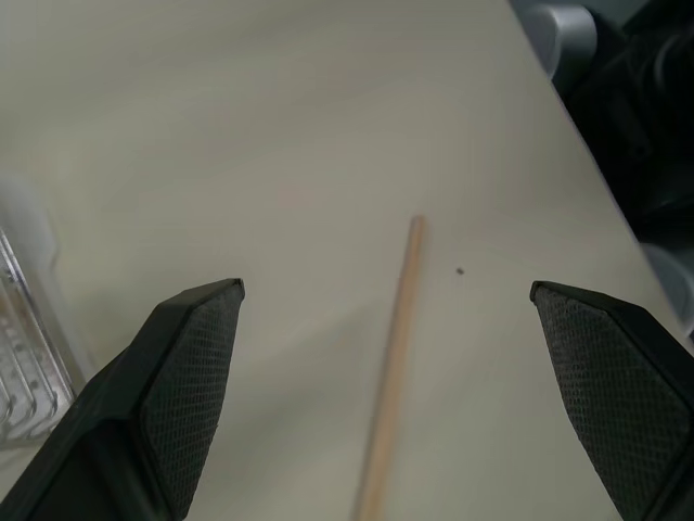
What is the distance between the camera and the spot at (599, 17)? Say it as you would aloud.
Three hundred thirty-four millimetres.
What is the distance between the camera and the spot at (402, 291)? Say it as you would aloud.
One hundred eighty-one millimetres.
What is the distance between the camera and the spot at (589, 415)? Say it as you would aloud.
Eighty millimetres.
What is the distance between the camera and the spot at (629, 130)? Say it as you would aloud.
Three hundred three millimetres.
What is the distance between the camera and the spot at (567, 378)? Say it as you would aloud.
Eighty-eight millimetres.
What is the distance between the camera and the spot at (660, 469)? Say it as you would aloud.
Sixty-two millimetres.
The spot at (349, 340) is how far from the camera? Say it as you would aloud.
One hundred seventy-four millimetres.
Give an estimate of the distance between the spot at (660, 469) and the spot at (589, 415). Say it as you would aloud.
Eighteen millimetres.
